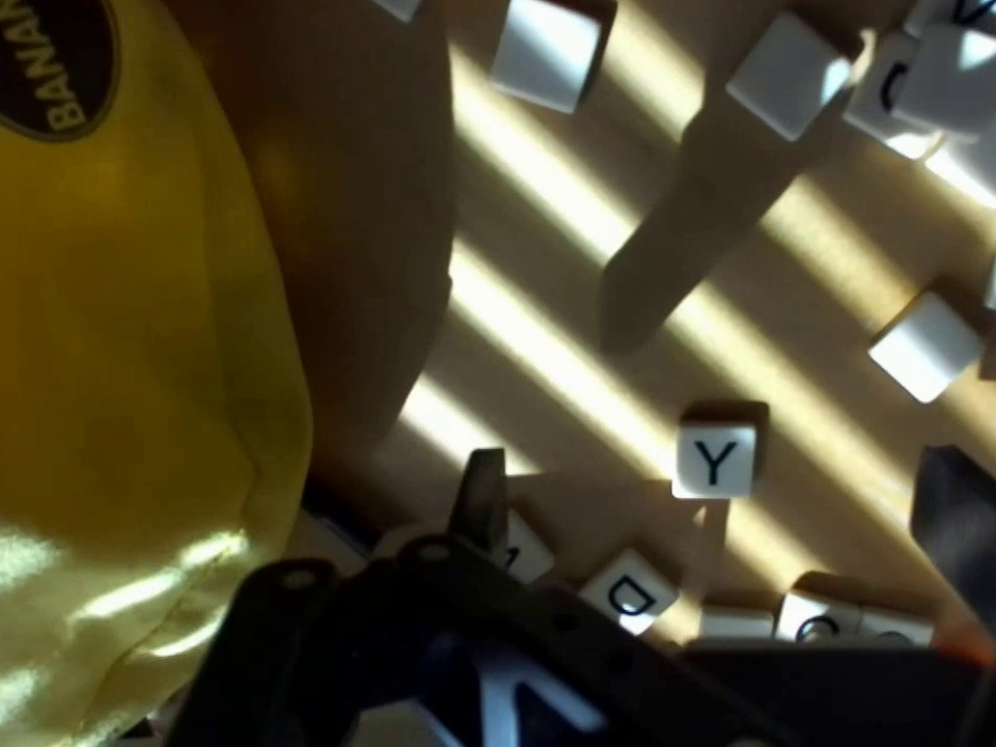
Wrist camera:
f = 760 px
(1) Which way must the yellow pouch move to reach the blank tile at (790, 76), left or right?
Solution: right
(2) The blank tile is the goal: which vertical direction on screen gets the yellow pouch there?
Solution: up
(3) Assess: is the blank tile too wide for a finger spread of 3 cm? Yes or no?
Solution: No.
